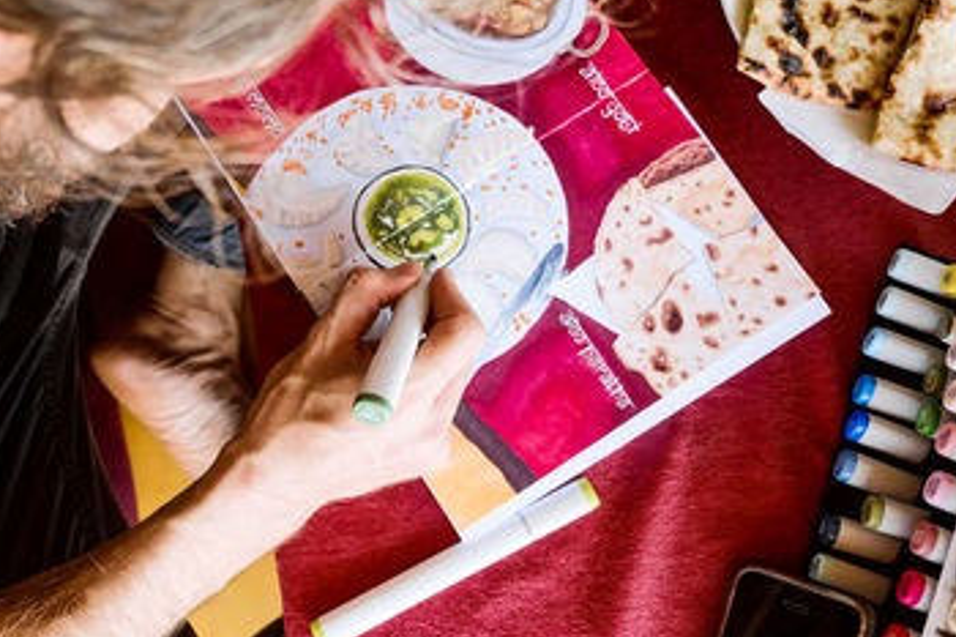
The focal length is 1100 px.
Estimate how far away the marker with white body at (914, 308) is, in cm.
75.1
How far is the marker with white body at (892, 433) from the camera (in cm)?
74.7
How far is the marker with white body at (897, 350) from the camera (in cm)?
74.8
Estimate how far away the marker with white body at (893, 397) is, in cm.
74.5
